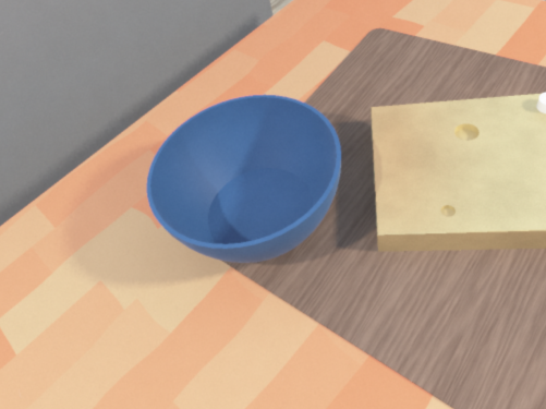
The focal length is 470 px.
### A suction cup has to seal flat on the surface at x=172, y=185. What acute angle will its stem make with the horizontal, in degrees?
20°

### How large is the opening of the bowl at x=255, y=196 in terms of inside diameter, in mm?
133 millimeters

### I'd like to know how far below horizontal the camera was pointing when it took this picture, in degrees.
52°

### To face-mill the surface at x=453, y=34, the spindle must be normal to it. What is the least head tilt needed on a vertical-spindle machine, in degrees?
0°

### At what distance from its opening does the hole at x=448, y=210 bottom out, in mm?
4 millimeters

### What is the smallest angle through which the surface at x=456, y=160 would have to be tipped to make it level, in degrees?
0°

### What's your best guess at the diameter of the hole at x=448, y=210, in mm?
10 millimeters

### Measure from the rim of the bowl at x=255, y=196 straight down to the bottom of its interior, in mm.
59 millimeters

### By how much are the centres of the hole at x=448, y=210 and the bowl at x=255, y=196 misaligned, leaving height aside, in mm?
140 millimeters

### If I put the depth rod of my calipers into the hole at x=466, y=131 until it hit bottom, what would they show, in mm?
6 millimeters

